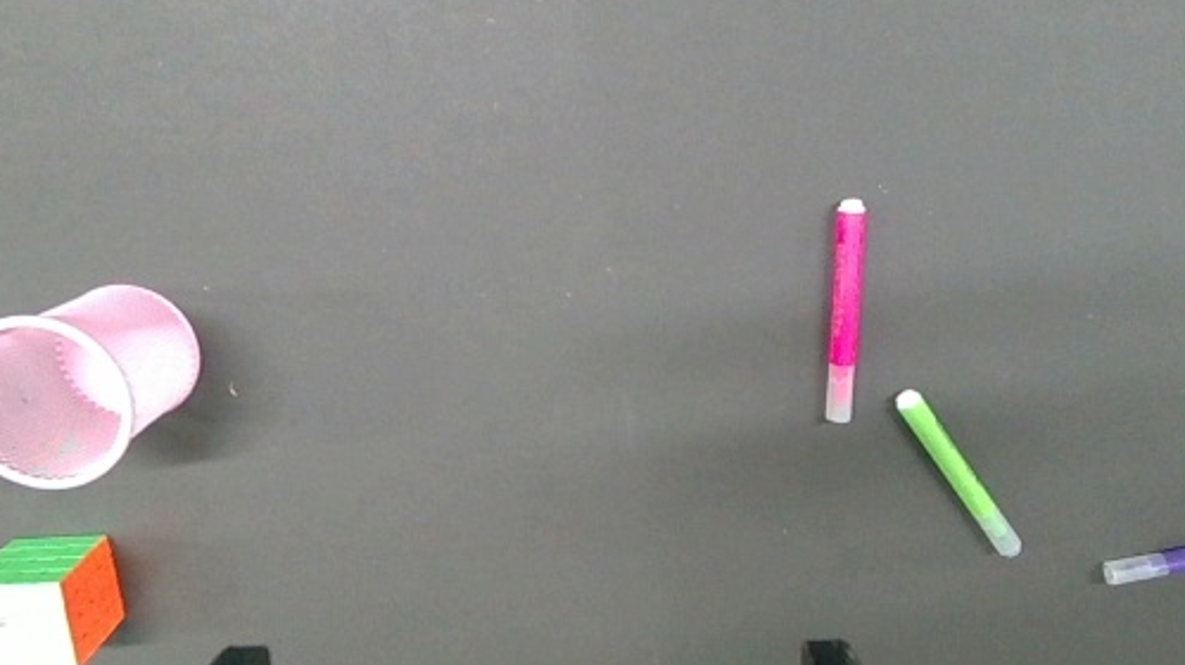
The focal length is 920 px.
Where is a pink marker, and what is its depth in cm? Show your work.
Location: (848, 314)
Edge pixels: (837, 421), (853, 198)
Span in the image = √((853 - 837)² + (421 - 198)²) = 224 px
Actual span ≈ 13.3 cm
Depth = focal length · actual span / span in the image = 920 · 13.3 / 224 = 54.6 cm
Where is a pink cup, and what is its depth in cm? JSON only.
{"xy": [70, 383], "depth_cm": 51.8}
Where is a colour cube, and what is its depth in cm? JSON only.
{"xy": [41, 606], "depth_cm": 52.0}
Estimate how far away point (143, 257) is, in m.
0.52
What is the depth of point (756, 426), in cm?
56.0
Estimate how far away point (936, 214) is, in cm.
52.5
